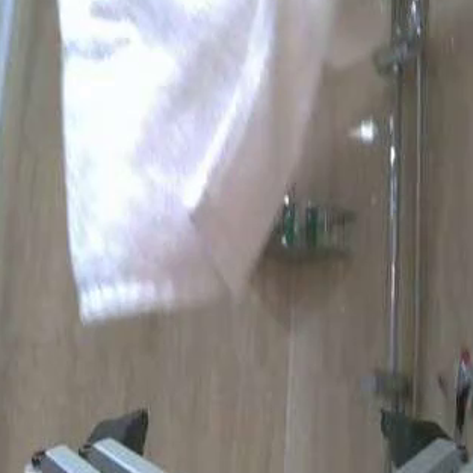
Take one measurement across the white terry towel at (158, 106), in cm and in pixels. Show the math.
Physical size ≈ 15.8 cm
Endpoints: (64, 106), (310, 106)
Size in pixels = 310 - 64 = 246 px
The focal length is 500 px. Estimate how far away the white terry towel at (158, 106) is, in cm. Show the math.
Depth = focal length × physical size / size in pixels = 500 × 15.8 / 246 = 32.1 cm
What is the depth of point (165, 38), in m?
0.300
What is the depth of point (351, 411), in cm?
110.5
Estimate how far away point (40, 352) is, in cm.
97.2
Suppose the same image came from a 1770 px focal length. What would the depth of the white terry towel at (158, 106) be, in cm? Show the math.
Depth = focal length × physical size / size in pixels = 1770 × 15.8 / 246 = 113.7 cm
